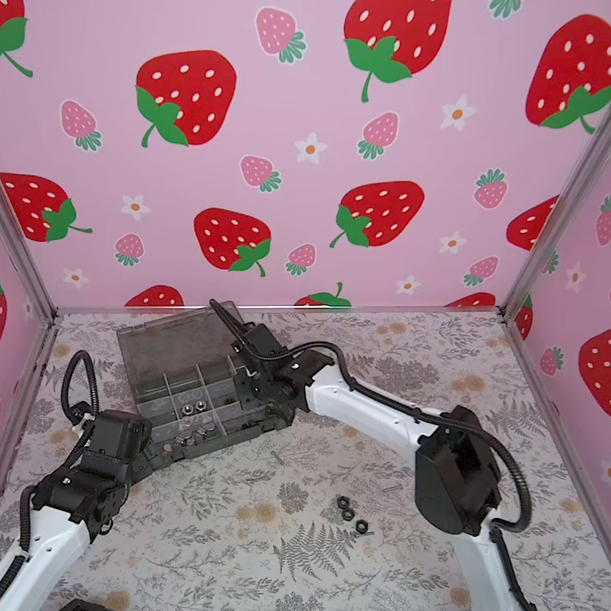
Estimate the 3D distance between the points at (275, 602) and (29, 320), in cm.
86.8
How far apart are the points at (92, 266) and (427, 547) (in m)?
0.94
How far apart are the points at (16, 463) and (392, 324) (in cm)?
90.9
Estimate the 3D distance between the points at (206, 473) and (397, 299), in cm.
66.7
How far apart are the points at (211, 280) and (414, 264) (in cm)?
49.4
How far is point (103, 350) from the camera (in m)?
1.16
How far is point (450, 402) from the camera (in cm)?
106.7
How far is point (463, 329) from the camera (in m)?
1.20
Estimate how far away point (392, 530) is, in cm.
88.3
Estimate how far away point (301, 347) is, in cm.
72.8
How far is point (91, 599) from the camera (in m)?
0.81
